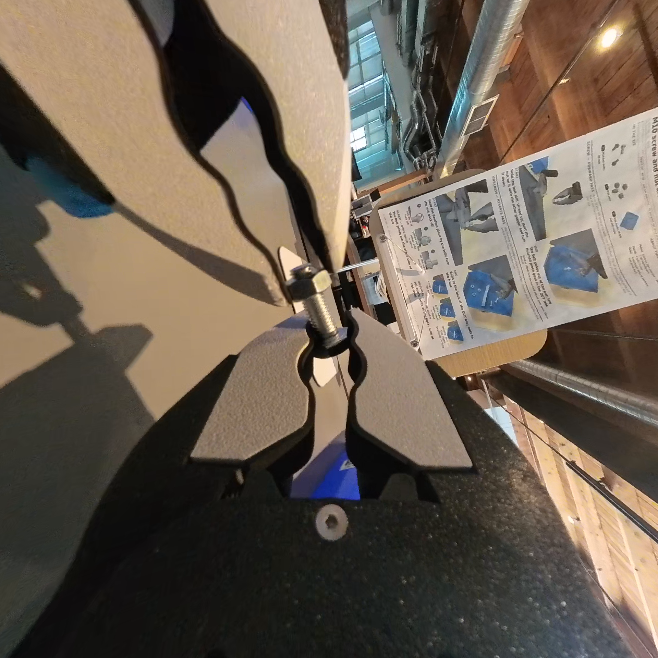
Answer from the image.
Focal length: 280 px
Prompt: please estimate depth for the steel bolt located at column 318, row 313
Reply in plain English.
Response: The distance from the camera to the steel bolt located at column 318, row 313 is 10.8 cm.

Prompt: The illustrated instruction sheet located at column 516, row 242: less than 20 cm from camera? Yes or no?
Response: no

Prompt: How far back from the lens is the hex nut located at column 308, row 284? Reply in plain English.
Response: Seen from the camera, the hex nut located at column 308, row 284 lies at a depth of 10.1 cm.

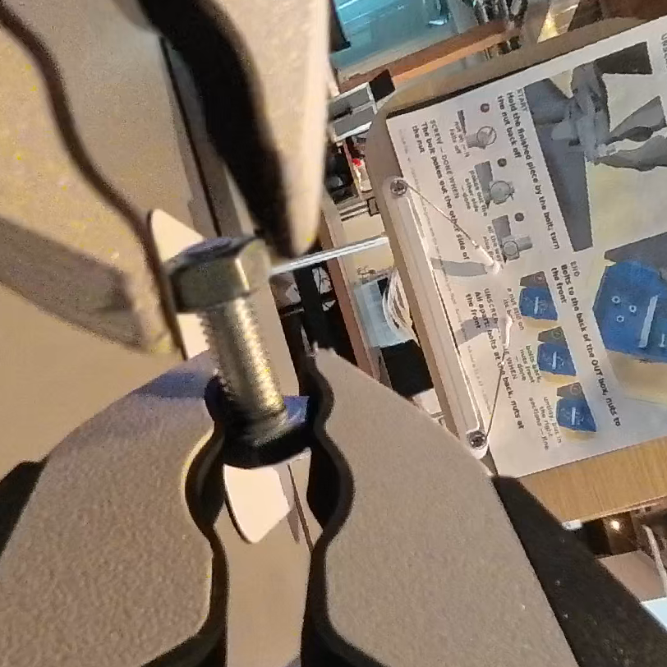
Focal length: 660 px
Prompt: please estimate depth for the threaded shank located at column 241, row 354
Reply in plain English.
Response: The distance from the camera to the threaded shank located at column 241, row 354 is 10.5 cm.

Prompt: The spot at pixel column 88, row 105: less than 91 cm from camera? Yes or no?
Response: yes

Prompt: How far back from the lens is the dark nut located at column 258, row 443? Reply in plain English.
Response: Seen from the camera, the dark nut located at column 258, row 443 lies at a depth of 10.8 cm.

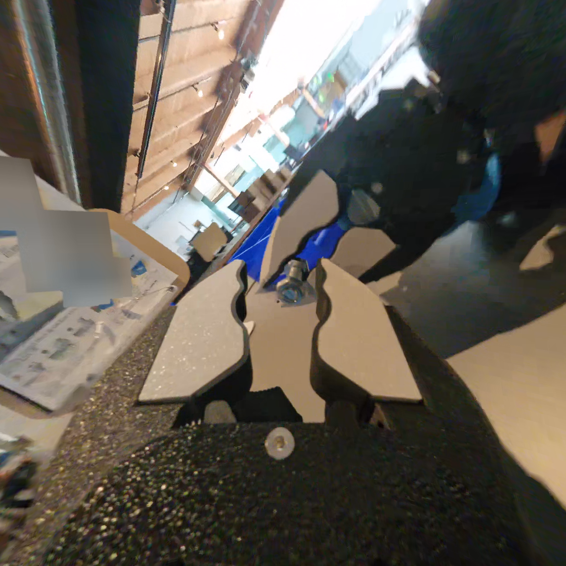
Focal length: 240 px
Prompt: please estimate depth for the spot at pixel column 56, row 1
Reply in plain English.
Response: The distance from the camera to the spot at pixel column 56, row 1 is 186.2 cm.

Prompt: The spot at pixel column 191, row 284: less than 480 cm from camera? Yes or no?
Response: yes

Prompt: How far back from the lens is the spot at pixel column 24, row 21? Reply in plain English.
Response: Seen from the camera, the spot at pixel column 24, row 21 lies at a depth of 156.3 cm.

